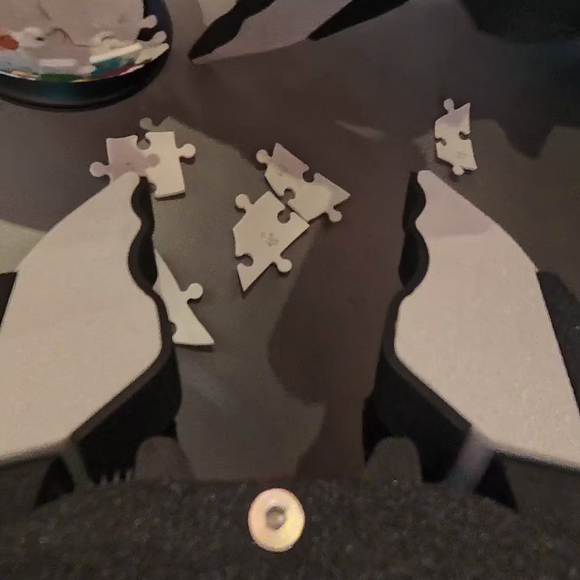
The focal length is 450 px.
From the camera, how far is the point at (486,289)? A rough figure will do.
86 mm.

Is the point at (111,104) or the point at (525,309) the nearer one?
The point at (525,309).

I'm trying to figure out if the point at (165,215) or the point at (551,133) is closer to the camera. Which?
The point at (165,215).

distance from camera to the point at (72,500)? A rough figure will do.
56 mm.

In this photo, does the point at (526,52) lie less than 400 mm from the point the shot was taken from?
Yes.

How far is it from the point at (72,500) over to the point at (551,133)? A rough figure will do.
298 mm.

